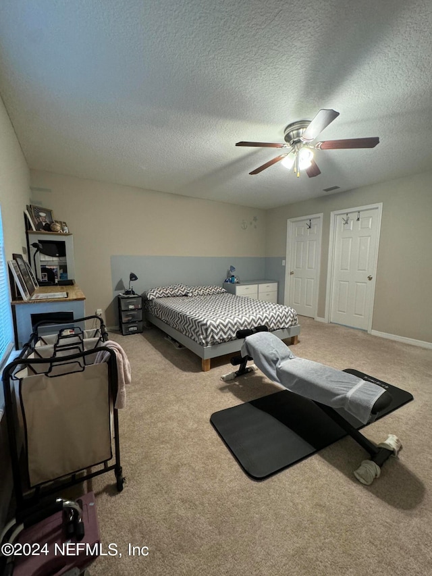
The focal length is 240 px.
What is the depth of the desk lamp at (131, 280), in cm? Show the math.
Opposite edges: (133, 272), (129, 294)
Real size ~ 38.6 cm
Size in the image = sqrt((133 - 129)**2 + (294 - 272)**2) = 22 px
Distance = focal length * real size / size in the image = 240 * 38.6 / 22 = 421.1 cm
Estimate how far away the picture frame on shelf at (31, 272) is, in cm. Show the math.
Opposite edges: (24, 259), (37, 287)
Real size ~ 34.4 cm
Size in the image = sqrt((37 - 24)**2 + (287 - 259)**2) = 31 px
Distance = focal length * real size / size in the image = 240 * 34.4 / 31 = 266.3 cm
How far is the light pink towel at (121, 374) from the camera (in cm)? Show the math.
Opposite edges: (101, 344), (126, 397)
Real size ~ 30.8 cm
Size in the image = sqrt((126 - 101)**2 + (397 - 344)**2) = 59 px
Distance = focal length * real size / size in the image = 240 * 30.8 / 59 = 125.3 cm
